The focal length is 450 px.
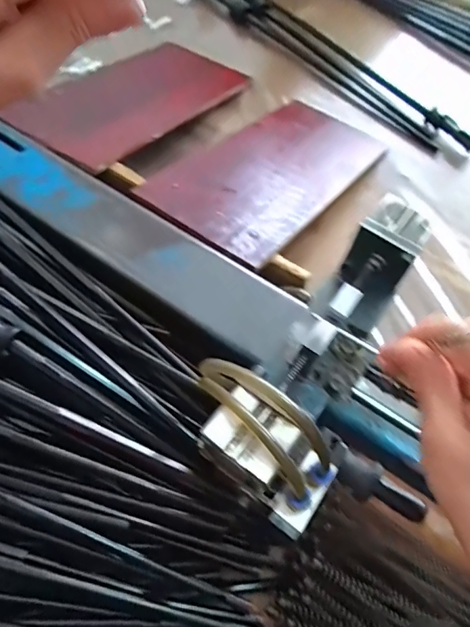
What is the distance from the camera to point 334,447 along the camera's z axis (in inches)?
12.59

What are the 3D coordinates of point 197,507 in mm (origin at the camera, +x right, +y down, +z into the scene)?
(-31, 161, 374)

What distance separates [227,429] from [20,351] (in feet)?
0.583

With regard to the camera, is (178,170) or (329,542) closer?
(329,542)

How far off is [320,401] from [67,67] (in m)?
0.657

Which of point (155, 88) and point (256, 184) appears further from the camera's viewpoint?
point (155, 88)

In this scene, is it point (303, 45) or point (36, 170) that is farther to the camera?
point (303, 45)

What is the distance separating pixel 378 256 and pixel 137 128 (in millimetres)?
416

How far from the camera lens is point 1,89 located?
178mm

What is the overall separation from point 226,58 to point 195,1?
0.162 meters

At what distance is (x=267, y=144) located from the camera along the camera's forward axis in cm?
60.2

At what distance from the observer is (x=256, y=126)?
0.625 metres

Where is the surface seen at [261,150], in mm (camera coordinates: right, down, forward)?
(35, -213, 588)

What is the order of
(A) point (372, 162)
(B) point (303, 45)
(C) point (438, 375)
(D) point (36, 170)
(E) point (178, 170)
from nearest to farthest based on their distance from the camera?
(C) point (438, 375) → (D) point (36, 170) → (E) point (178, 170) → (A) point (372, 162) → (B) point (303, 45)

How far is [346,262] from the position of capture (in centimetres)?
41.5

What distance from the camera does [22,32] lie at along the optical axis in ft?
0.552

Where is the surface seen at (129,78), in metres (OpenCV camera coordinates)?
(-0.149, -0.333, 0.637)

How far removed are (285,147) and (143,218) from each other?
0.261 m

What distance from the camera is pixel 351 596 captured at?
0.341 metres

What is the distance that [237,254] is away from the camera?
0.460 metres

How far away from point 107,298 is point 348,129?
44.8 cm

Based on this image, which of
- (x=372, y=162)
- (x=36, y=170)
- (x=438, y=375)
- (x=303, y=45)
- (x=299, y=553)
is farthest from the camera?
(x=303, y=45)

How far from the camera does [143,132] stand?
2.088ft
